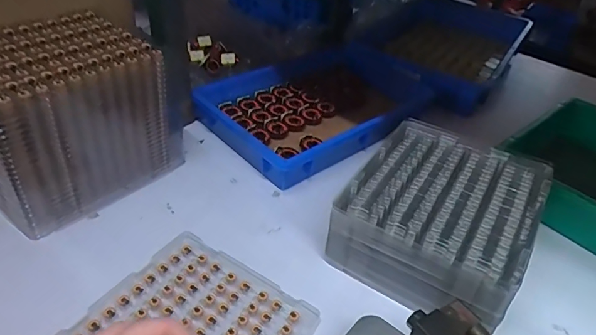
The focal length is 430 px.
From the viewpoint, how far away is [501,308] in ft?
1.43

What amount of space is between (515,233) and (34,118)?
1.791 feet

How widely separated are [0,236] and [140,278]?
0.18m

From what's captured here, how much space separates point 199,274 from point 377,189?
0.765 ft

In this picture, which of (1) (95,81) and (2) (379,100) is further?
(2) (379,100)

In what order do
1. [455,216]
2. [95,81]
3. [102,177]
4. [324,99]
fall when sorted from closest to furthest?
[455,216]
[95,81]
[102,177]
[324,99]

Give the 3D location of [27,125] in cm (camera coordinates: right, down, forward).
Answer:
(-29.6, -4.6, 47.4)

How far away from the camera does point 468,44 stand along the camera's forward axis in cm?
105.2

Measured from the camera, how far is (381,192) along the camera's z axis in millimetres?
518

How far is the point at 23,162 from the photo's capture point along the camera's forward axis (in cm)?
50.2

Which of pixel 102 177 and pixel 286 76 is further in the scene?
pixel 286 76

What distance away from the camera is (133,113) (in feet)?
1.98

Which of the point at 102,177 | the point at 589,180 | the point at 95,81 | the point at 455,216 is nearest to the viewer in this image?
the point at 455,216

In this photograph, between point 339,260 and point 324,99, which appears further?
point 324,99

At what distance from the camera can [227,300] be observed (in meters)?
0.48

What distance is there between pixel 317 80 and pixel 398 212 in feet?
1.46

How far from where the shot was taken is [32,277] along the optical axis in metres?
0.54

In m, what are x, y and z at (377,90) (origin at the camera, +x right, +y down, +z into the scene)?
(0.159, -0.155, 0.863)

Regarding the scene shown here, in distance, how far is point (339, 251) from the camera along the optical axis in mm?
517

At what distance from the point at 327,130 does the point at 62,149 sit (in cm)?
42.3

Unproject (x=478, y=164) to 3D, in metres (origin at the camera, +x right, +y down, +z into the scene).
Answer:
(0.238, -0.004, 0.568)

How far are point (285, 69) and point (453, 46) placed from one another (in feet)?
1.46

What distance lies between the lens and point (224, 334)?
0.45 m
